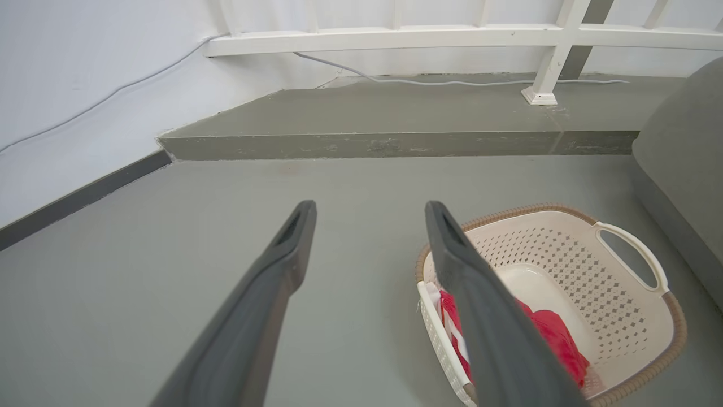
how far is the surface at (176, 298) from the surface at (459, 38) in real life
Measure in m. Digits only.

0.804

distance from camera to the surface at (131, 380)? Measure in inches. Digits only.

16.1

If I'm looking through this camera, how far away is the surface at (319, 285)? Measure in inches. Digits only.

19.8

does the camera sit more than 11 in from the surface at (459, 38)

Yes.

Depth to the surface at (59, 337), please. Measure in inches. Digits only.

17.9

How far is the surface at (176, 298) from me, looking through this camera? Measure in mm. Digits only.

498

